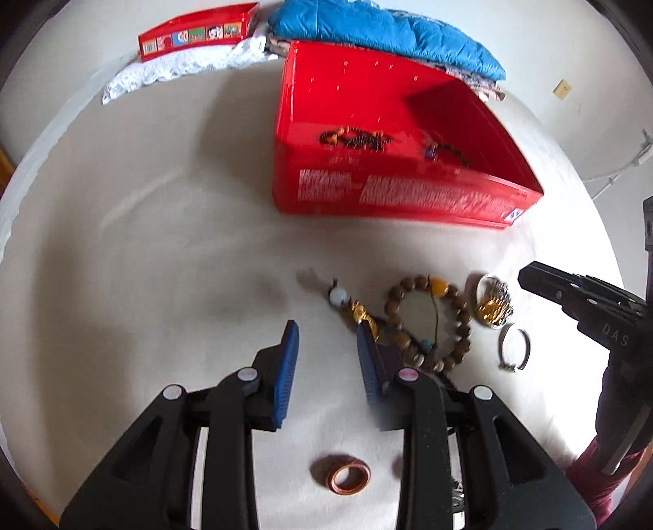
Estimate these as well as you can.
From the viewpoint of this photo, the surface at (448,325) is 17 cm away.
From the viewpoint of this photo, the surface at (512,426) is 5 cm away.
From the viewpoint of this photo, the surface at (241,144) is 21 cm away.
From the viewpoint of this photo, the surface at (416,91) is 28 cm away.
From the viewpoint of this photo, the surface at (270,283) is 16 cm away.
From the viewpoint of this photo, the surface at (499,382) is 16 cm away.
